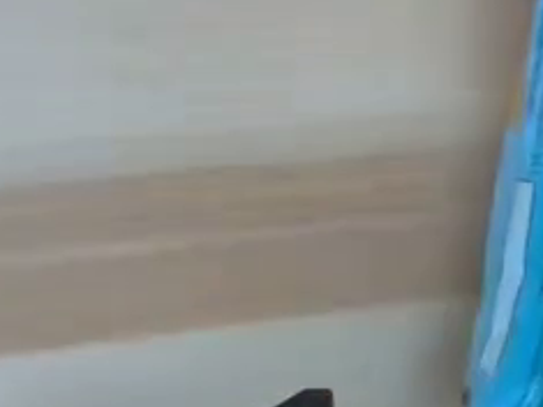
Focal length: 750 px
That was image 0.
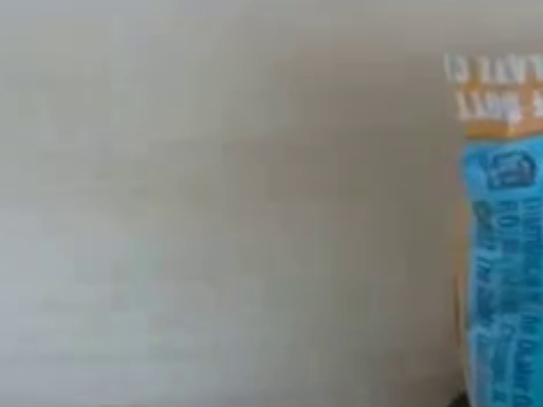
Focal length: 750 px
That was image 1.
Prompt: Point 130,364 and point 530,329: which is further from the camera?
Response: Depth comparison of point 130,364 and point 530,329: the farther is point 130,364.

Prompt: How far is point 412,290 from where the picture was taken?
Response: Point 412,290 has a depth from the camera of 97 millimetres.

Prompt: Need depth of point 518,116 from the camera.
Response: Point 518,116 sits 72 millimetres from the camera.

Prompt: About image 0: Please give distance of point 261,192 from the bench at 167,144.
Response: The actual distance between point 261,192 and the bench at 167,144 is close to 22 millimetres.

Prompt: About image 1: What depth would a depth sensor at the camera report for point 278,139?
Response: The range from the camera to point 278,139 is 91 millimetres.

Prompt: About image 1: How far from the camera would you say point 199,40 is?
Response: By my estimate, point 199,40 is 88 millimetres from the camera.

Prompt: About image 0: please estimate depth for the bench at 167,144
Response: Seen from the camera, the bench at 167,144 lies at a depth of 167 millimetres.

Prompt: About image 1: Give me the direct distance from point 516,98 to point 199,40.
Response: The distance from point 516,98 to point 199,40 is 36 millimetres.

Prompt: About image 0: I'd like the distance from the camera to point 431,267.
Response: The range from the camera to point 431,267 is 179 millimetres.

